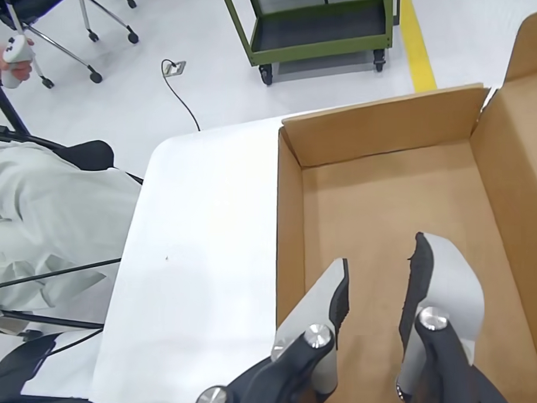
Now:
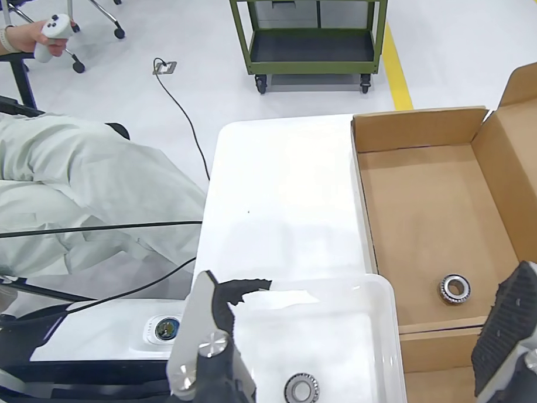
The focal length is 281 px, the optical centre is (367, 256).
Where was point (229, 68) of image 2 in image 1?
[238, 60]
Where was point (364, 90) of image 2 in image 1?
[378, 68]
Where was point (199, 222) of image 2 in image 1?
hidden
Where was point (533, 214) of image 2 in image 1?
out of view
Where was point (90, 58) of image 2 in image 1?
[107, 66]
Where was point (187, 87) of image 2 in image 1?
[196, 87]
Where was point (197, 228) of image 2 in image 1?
hidden
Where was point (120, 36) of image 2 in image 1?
[134, 40]
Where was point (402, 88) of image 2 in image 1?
[422, 60]
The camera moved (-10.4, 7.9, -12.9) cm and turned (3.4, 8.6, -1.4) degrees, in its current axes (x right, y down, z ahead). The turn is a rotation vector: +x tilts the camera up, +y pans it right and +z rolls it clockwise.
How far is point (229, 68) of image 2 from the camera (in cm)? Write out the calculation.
In image 1: (238, 60)
Lens distortion: too large to triangulate
Estimated depth ≈ 140.9 cm
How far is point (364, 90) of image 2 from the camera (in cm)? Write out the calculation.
In image 1: (378, 68)
Lens distortion: small
Corrected for the turn = (378, 68) rotated by (-3.4, -8.6, 1.4) degrees = (340, 90)
Parallax in x = 340 − 364 = -24 px
Pixels from centre = 340 − 367 = -27 px
Depth = (focal length × move right − pixels from centre × move ahead) / parallax = (281 × (-10.4) − (-27) × (-12.9)) / (-24) = (-2922.4 − 348.3) / (-24) = -3270.7 / (-24) = 136.3 cm
